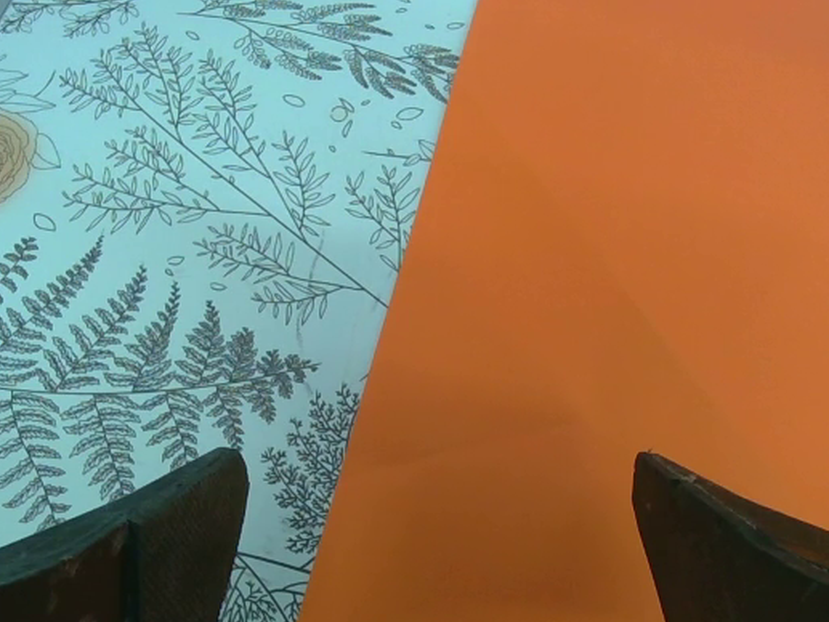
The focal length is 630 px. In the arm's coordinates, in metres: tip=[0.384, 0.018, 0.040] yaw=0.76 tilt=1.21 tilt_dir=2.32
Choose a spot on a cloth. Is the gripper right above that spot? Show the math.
Cloth: at (598, 319)
Spot straight below the gripper: (436, 484)
Error right in the image ~ 0.048 m
Error up in the image ~ 0.049 m
Image right, in the arm's axes = (cos(yaw), sin(yaw)) = (cos(0.76), sin(0.76)) = (0.725, 0.689)
Image up, in the arm's axes = (-sin(yaw), cos(yaw)) = (-0.689, 0.725)
Move = error right * image right + error up * image up = 0.048 * (0.725, 0.689) + 0.049 * (-0.689, 0.725) = (0.001, 0.069) m
New position = tip + move = (0.384, 0.018) + (0.001, 0.069) = (0.385, 0.087) m
Length of the move = sqrt(0.001**2 + 0.069**2) = 0.069 m
Lined up (within 0.02 m)? 0.069 >= 0.02, so no
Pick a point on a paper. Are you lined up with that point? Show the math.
Paper: at (647, 319)
Spot straight below the gripper: (436, 484)
Error right in the image ~ 0.062 m
Error up in the image ~ 0.048 m
Image right, in the arm's axes = (cos(yaw), sin(yaw)) = (cos(0.76), sin(0.76)) = (0.725, 0.689)
Image up, in the arm's axes = (-sin(yaw), cos(yaw)) = (-0.689, 0.725)
Move = error right * image right + error up * image up = 0.062 * (0.725, 0.689) + 0.048 * (-0.689, 0.725) = (0.012, 0.078) m
New position = tip + move = (0.384, 0.018) + (0.012, 0.078) = (0.396, 0.096) m
Length of the move = sqrt(0.012**2 + 0.078**2) = 0.079 m
Lined up (within 0.02 m)? 0.079 >= 0.02, so no
